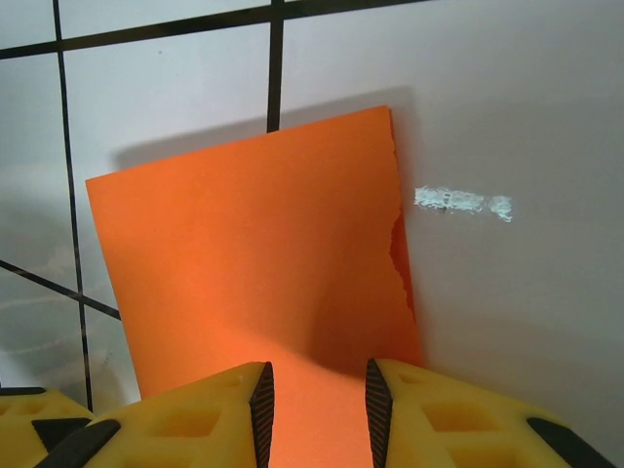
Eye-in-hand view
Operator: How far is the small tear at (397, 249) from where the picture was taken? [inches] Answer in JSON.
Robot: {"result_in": 3.3}
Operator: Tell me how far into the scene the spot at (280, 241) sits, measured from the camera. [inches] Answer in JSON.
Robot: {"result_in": 3.8}
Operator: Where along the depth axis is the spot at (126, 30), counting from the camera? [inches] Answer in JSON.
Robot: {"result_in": 4.8}
